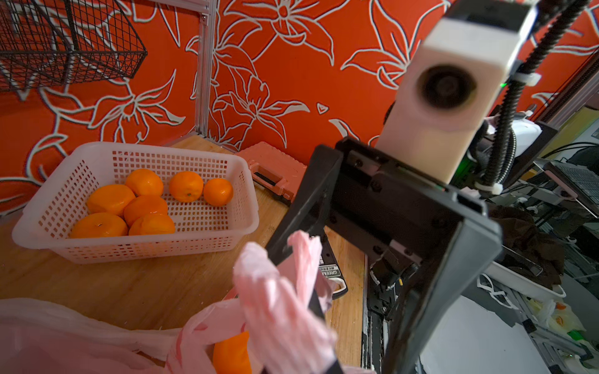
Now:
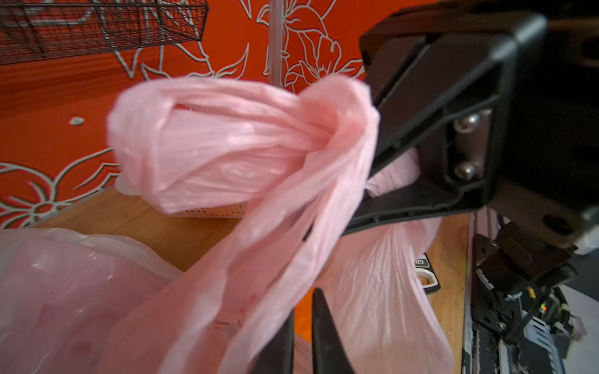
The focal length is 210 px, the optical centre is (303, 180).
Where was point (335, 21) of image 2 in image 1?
[265, 66]
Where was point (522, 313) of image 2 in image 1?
[395, 297]
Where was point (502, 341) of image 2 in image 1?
[384, 320]
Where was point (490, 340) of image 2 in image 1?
[378, 321]
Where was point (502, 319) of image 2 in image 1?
[384, 304]
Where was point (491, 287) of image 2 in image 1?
[378, 283]
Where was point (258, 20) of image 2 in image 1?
[187, 48]
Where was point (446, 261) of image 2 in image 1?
[351, 268]
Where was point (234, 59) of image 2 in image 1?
[158, 83]
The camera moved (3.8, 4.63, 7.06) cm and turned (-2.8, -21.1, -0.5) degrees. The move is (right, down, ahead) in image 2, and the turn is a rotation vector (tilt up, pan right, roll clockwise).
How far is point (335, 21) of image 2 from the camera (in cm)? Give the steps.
In image 1: (265, 66)
Lens distortion: small, but non-square pixels can throw off triangulation
Depth by eye ≈ 62.2 cm
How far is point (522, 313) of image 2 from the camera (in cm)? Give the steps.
In image 1: (395, 297)
Lens distortion: small, but non-square pixels can throw off triangulation
Depth by eye ≈ 35.9 cm
